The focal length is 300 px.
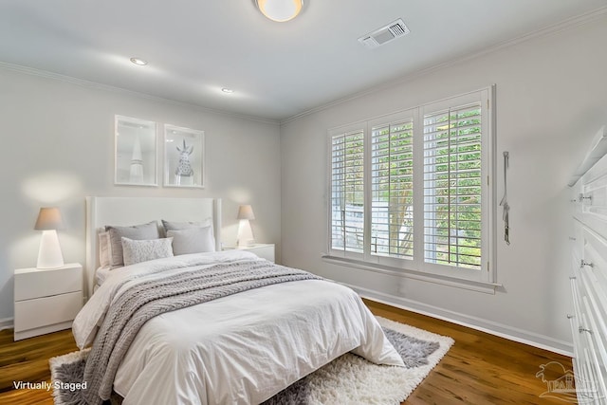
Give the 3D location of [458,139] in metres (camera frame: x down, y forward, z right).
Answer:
(-0.60, 2.89, 1.49)

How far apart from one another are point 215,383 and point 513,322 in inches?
99.0

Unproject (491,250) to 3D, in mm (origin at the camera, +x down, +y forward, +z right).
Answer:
(434, 2691, 1690)

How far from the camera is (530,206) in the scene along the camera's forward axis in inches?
98.5

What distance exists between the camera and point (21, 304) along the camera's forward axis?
2.71 metres

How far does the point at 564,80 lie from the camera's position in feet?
7.74

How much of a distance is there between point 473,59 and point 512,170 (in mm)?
1129

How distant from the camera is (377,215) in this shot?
3609mm

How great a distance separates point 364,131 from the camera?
148 inches

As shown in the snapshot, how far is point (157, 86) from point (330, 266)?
3168mm

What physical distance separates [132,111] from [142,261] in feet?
6.31

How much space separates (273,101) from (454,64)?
2.20m

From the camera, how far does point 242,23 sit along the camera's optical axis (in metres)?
2.32

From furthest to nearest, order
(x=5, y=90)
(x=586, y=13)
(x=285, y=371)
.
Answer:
(x=5, y=90)
(x=586, y=13)
(x=285, y=371)

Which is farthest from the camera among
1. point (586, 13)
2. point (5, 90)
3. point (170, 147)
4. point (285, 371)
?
point (170, 147)

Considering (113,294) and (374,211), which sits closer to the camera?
(113,294)

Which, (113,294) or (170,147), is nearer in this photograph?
(113,294)

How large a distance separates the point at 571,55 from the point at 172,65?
3486 mm

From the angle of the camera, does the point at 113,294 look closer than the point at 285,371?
No

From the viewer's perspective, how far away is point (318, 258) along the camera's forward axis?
14.5 ft

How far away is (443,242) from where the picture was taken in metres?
2.98

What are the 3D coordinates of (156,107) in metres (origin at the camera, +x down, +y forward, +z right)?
(-1.22, 3.86, -1.89)

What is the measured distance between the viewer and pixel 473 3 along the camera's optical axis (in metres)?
2.12
